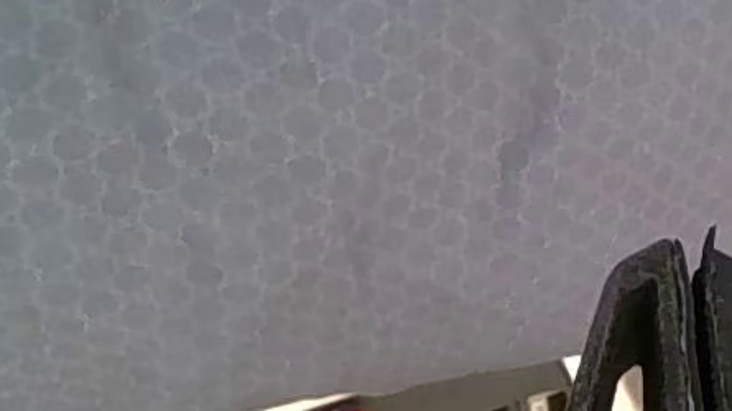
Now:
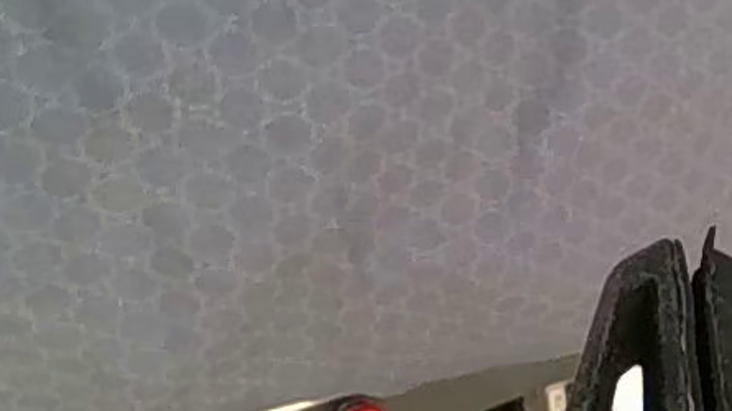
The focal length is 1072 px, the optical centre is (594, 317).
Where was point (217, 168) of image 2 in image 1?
[246, 195]
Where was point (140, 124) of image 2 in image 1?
[184, 158]
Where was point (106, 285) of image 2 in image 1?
[148, 292]
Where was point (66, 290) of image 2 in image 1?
[115, 296]
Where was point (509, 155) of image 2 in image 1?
[493, 187]
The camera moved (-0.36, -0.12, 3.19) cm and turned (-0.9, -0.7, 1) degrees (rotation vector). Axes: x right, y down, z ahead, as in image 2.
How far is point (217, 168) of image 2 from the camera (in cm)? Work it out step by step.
Same point in image 1: (246, 195)
Lens distortion: small
Corrected for the turn = (246, 195) rotated by (0.9, 0.7, -1) degrees = (258, 184)
Parallax in x = 258 − 217 = 41 px
Pixels from centre = 258 − 594 = -336 px
Depth = (focal length × move right − pixels from centre × move ahead) / parallax = (1072 × (-0.36) − (-336) × 3.19) / 41 = (-385.92 − (-1071.84)) / 41 = 685.92 / 41 = 16.7 cm
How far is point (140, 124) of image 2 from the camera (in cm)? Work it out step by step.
Same point in image 1: (184, 158)
Lens distortion: small
Corrected for the turn = (184, 158) rotated by (0.9, 0.7, -1) degrees = (195, 149)
Parallax in x = 195 − 140 = 55 px
Pixels from centre = 195 − 594 = -399 px
Depth = (focal length × move right − pixels from centre × move ahead) / parallax = (1072 × (-0.36) − (-399) × 3.19) / 55 = (-385.92 − (-1272.81)) / 55 = 886.89 / 55 = 16.1 cm
